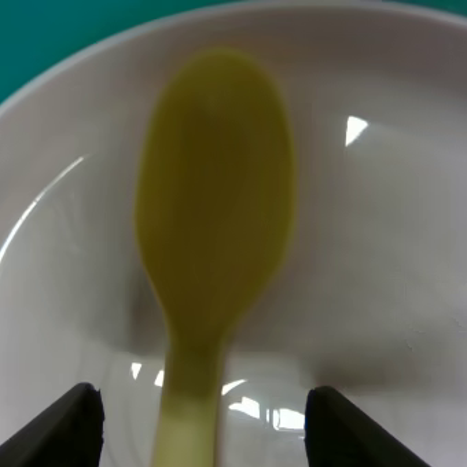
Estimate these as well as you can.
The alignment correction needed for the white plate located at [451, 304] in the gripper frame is 5.4 cm to the right and 2.0 cm up.
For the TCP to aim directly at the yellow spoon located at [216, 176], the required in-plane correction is 0.3 cm to the right and 4.5 cm up.
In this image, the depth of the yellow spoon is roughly 9.5 cm.
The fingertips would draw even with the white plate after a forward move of 1.1 cm.
